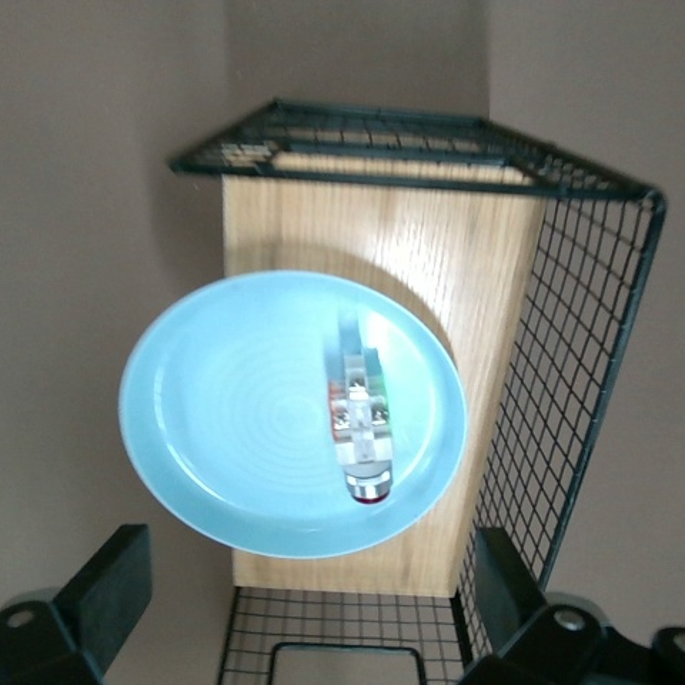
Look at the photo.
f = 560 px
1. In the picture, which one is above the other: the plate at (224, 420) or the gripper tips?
The plate at (224, 420)
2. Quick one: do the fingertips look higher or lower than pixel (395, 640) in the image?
Higher
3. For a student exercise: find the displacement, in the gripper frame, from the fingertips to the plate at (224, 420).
Left: 6.1cm, then up: 0.7cm, then forward: 15.5cm
